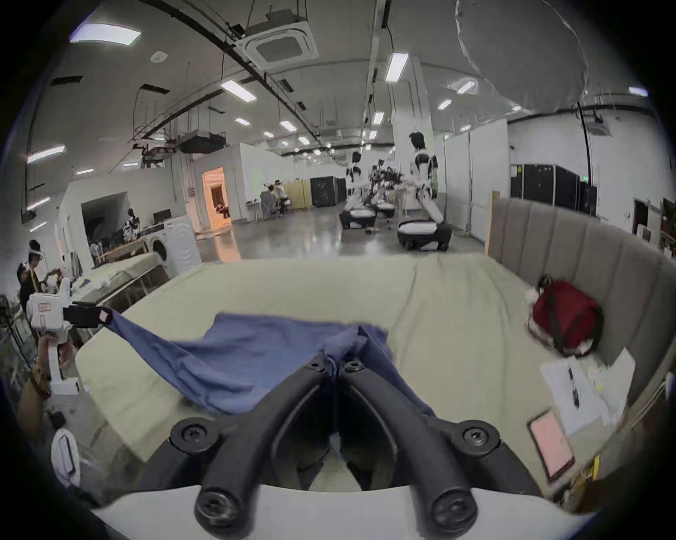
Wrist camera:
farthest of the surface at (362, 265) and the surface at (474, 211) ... The surface at (474, 211)
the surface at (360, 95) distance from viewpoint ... 19.0 feet
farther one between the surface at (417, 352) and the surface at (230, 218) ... The surface at (230, 218)
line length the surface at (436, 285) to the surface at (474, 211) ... 9.1 feet
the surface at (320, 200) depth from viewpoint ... 26.3 feet
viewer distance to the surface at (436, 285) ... 2.3 feet
